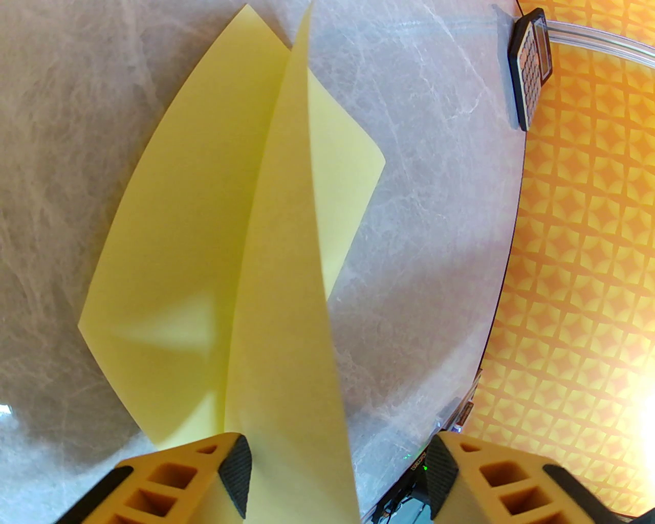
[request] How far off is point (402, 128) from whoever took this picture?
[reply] The camera is 0.163 metres from point (402, 128).
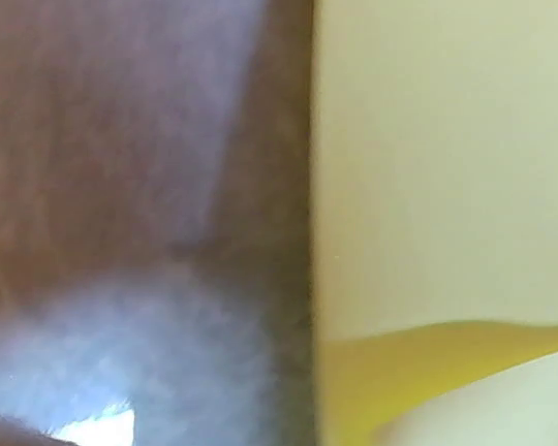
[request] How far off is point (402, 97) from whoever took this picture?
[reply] The camera is 0.127 metres from point (402, 97).
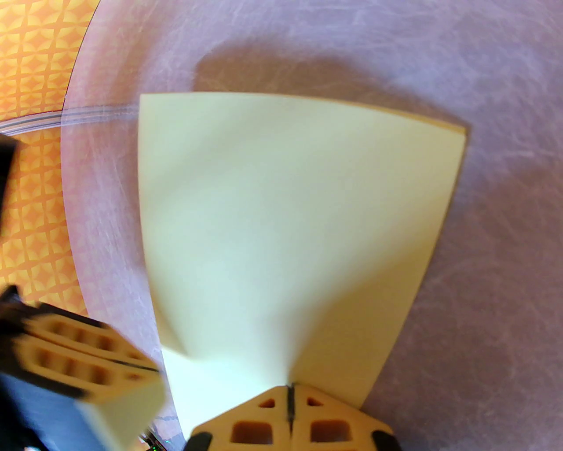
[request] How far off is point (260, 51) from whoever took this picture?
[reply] The camera is 0.069 metres from point (260, 51).
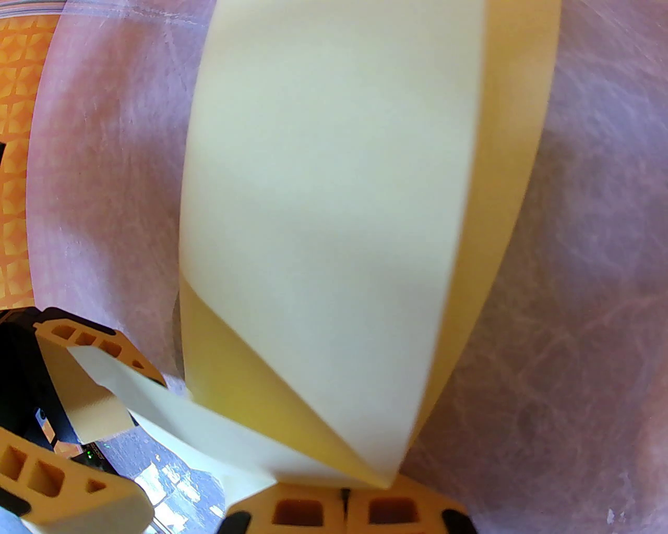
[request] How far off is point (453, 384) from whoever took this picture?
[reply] The camera is 0.069 metres from point (453, 384).
